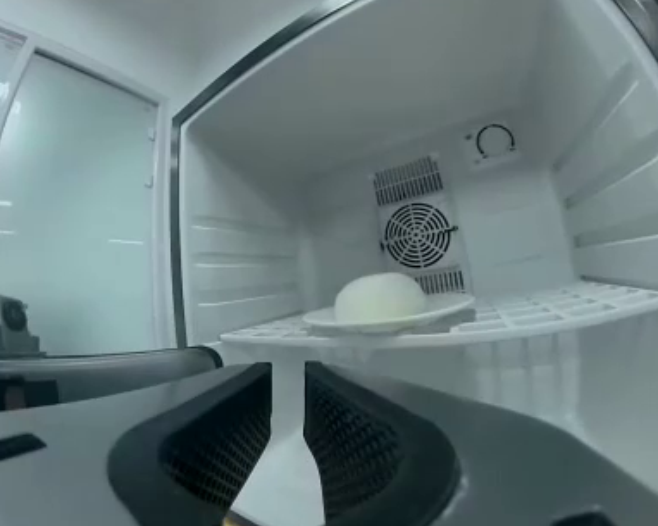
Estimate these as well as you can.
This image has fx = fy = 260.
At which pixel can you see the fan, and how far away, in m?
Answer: (419, 233), 0.32 meters
